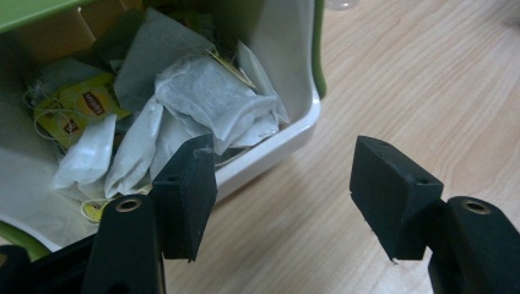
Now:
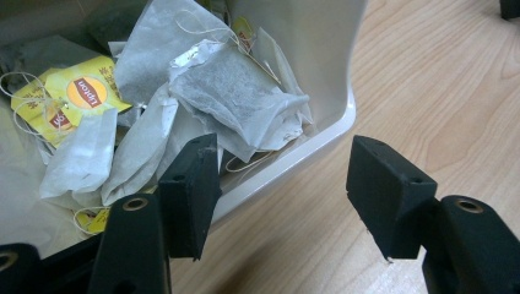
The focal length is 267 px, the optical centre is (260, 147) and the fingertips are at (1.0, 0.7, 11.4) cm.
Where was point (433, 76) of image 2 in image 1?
[454, 96]
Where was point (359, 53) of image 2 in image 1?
[375, 76]
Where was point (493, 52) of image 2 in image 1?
[517, 66]
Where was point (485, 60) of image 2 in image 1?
[509, 76]
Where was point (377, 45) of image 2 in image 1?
[393, 67]
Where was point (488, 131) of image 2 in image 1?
[516, 154]
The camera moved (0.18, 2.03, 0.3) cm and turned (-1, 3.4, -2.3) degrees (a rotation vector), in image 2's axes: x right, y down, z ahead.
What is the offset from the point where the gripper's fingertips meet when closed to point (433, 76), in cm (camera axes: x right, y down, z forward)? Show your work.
Match in image 1: (454, 96)
Lens distortion: small
With the camera's turn undone = (454, 96) rotated by (1, -3.4, 2.3) degrees = (433, 101)
Disparity in y = 101 - 76 = 25 px
Pixels from centre = 101 - 147 = -46 px
Depth = (focal length × move down - pixels from centre × move ahead) / disparity = (267 × 2.03 - (-46) × 0.3) / 25 = (542.01 - (-13.8)) / 25 = 555.81 / 25 = 22.2 cm
Right of the camera ≈ 14.6 cm
Down from the camera ≈ -6.0 cm
From the fingertips = (right, down, depth) - fingertips = (14.6, -6.0, 22.2) - (1.0, 0.7, 11.4) = (13.6, -6.7, 10.8) cm
Between the fingers? no
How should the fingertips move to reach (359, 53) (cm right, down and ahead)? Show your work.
Match in image 1: (375, 76)
Lens distortion: small
With the camera's turn undone = (375, 76) rotated by (1, -3.4, 2.3) degrees = (360, 77)
Disparity in y = 77 - 53 = 24 px
Pixels from centre = 77 - 147 = -70 px
Depth = (focal length × move down - pixels from centre × move ahead) / disparity = (267 × 2.03 - (-70) × 0.3) / 24 = (542.01 - (-21)) / 24 = 563.01 / 24 = 23.5 cm
Right of the camera = (x - centre x) × depth / focal length = (359 - 260) × 23.5 / 267 = 8.7 cm
Down from the camera = (y - centre y) × depth / focal length = (53 - 147) × 23.5 / 267 = -8.3 cm
From the fingertips = (right, down, depth) - fingertips = (8.7, -8.3, 23.5) - (1.0, 0.7, 11.4) = (7.7, -9.0, 12.1) cm
Between the fingers? no
